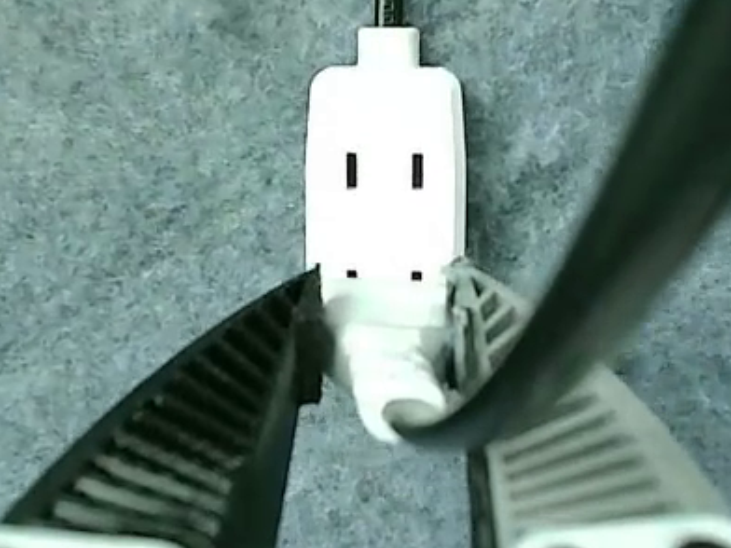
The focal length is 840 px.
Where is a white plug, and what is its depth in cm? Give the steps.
Location: (383, 116)
Edges: (306, 234), (463, 234)
Size in pixels = 463 - 306 = 157 px
Physical size ≈ 2.8 cm
Depth = focal length * physical size / size in pixels = 840 * 2.8 / 157 = 15.0 cm
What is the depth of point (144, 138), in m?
0.17
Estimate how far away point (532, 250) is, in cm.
17.3
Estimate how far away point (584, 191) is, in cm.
16.9
